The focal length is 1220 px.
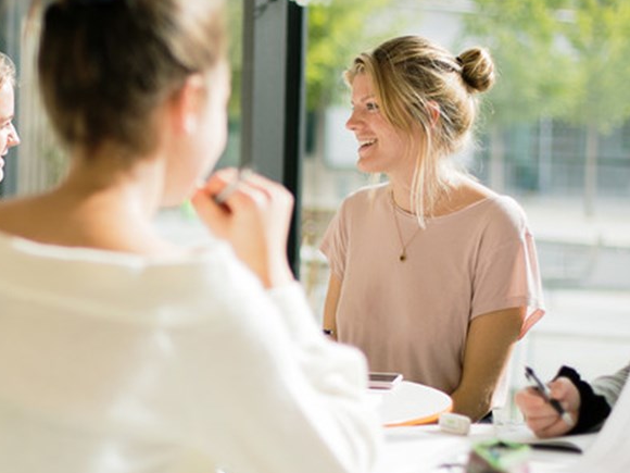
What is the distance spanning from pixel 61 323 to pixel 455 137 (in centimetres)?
161

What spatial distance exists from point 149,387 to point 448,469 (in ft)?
1.94

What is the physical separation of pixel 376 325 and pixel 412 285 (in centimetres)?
12

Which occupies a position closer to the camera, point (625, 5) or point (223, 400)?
point (223, 400)

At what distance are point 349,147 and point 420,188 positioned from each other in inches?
20.4

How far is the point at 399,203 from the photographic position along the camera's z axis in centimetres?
265

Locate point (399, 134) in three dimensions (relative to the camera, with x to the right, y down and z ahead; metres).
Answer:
(0.18, -0.22, 2.60)

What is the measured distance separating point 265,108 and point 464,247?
29.4 inches

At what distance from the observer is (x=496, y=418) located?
1.93m

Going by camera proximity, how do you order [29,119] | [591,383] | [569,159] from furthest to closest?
1. [569,159]
2. [29,119]
3. [591,383]

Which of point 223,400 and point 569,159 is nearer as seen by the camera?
point 223,400

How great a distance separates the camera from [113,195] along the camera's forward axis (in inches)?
49.7

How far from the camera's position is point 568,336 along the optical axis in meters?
7.97

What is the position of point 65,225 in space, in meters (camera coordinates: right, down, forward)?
(-0.25, -0.01, 1.25)

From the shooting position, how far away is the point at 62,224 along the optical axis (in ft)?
4.11

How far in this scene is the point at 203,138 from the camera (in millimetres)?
1334

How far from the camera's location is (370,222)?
269 centimetres

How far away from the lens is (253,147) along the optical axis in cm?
302

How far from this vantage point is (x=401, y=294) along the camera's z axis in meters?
2.58

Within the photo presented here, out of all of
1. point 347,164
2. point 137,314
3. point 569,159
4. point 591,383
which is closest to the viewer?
point 137,314

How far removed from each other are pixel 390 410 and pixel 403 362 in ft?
1.95

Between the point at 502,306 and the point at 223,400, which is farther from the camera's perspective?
the point at 502,306

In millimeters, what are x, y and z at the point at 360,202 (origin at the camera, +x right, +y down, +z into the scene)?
(102, -76, 2752)
